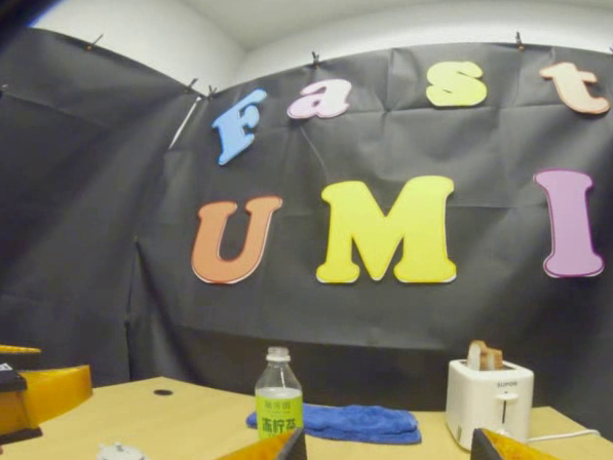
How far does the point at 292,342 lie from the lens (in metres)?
0.796

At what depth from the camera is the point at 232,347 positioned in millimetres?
875

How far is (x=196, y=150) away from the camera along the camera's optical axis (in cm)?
136.2

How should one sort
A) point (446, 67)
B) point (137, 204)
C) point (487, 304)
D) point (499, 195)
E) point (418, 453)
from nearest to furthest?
point (418, 453) < point (487, 304) < point (499, 195) < point (446, 67) < point (137, 204)

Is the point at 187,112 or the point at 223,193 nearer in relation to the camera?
the point at 223,193

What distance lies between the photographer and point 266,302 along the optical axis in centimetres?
87.9

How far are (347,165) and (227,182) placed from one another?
1.492ft

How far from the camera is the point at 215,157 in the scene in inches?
50.17

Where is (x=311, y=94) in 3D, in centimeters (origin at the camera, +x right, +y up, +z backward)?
(-1.5, 61.2, -122.3)

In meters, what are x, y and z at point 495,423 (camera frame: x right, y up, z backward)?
(0.275, -0.332, -0.356)

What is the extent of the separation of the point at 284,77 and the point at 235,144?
452mm

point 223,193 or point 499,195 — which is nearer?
point 499,195

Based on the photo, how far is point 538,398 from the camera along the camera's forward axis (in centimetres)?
49.3

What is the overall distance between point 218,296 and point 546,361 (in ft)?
2.985

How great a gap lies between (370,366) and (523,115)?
91.5cm

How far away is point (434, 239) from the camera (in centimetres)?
74.0

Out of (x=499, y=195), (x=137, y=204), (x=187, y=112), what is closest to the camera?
(x=499, y=195)

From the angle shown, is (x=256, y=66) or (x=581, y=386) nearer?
(x=581, y=386)

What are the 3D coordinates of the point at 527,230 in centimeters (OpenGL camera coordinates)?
(49.4, 1.8, -62.9)

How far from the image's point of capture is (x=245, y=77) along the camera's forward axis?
1630 mm

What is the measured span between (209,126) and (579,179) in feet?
4.659

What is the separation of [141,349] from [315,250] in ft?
2.595

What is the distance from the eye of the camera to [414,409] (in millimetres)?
620
